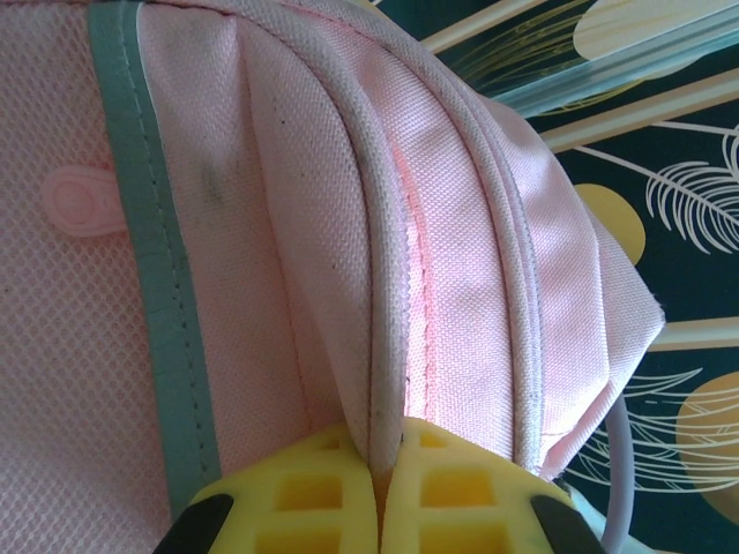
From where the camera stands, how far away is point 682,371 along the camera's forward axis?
2.258 feet

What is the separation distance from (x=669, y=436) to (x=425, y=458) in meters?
0.803

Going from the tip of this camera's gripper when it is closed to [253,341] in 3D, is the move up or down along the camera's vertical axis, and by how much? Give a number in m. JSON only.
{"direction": "up", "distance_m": 0.021}

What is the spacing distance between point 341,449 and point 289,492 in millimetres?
12

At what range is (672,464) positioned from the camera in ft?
2.280

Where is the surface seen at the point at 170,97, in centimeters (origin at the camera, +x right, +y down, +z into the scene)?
(-3.9, -3.6, 9.0)

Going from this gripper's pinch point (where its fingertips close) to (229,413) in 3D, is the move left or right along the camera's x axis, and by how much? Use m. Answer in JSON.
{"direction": "left", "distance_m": 0.030}

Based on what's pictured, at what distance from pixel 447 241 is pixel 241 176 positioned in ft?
0.153

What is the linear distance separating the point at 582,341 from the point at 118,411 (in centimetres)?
13.0

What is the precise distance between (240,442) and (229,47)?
0.080 m

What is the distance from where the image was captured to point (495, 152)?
106 millimetres

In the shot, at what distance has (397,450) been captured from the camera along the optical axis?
0.075 metres

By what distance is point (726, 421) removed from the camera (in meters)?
0.657

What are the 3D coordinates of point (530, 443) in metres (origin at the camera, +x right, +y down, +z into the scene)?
(0.040, 0.040, 0.111)

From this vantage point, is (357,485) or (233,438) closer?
(357,485)

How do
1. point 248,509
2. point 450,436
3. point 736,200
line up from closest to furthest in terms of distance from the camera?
point 248,509 < point 450,436 < point 736,200

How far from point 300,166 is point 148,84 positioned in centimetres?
3.6

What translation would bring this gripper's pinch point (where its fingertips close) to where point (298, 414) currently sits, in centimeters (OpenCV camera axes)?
(-1.6, -0.5, 0.3)

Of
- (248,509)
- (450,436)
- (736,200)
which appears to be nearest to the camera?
(248,509)

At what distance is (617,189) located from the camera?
0.740m

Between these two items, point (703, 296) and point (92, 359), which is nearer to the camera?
point (92, 359)

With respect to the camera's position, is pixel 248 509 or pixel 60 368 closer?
pixel 248 509

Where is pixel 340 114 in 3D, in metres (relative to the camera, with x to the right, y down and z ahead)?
(-0.005, -0.030, 0.083)

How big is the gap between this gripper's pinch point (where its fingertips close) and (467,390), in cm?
2.7

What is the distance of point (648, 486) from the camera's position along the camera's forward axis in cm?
71.4

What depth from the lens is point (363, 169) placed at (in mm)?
81

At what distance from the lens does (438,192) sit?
0.334 feet
